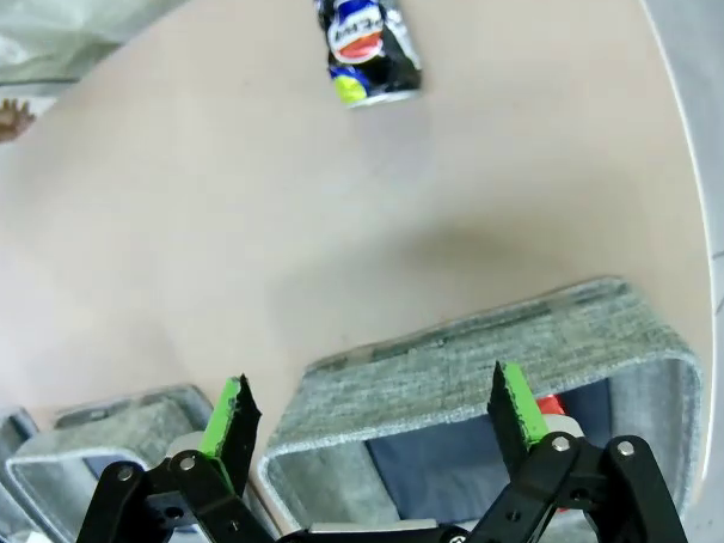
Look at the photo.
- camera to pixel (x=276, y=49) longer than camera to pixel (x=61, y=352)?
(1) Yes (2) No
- (2)
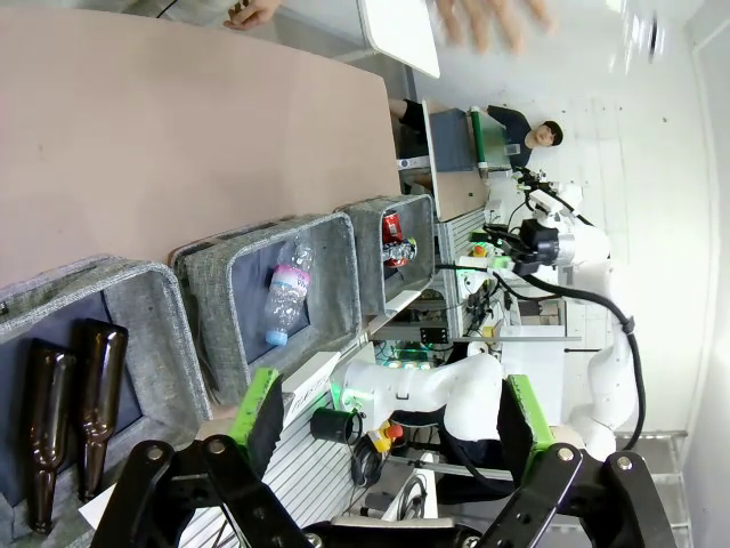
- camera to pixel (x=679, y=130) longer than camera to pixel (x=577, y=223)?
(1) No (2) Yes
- (2)
